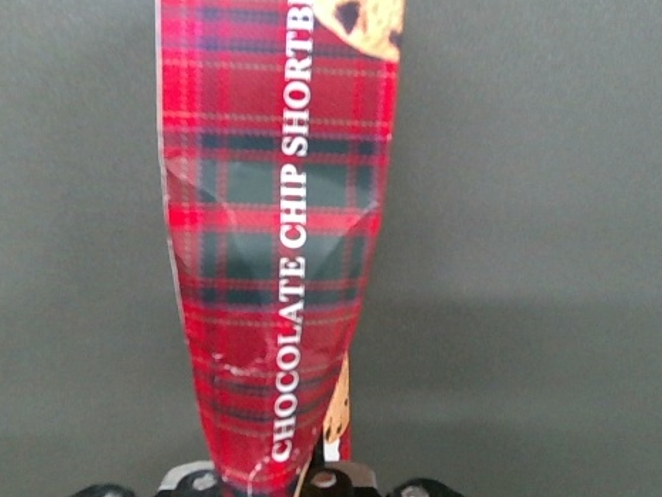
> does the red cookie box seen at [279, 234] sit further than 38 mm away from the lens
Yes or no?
Yes
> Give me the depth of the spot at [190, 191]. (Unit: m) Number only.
0.083
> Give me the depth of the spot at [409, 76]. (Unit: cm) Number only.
18.0
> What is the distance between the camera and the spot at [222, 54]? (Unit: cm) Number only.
7.8
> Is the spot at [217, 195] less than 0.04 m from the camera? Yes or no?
No
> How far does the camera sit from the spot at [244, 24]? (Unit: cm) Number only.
7.7
